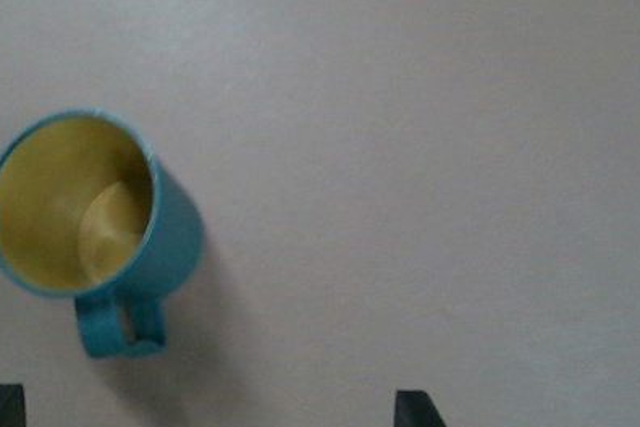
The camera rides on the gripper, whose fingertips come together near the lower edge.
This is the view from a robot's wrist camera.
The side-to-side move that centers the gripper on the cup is 3.3 inches to the left.
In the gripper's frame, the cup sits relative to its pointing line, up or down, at 0.9 inches up.
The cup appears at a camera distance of 14.2 inches.
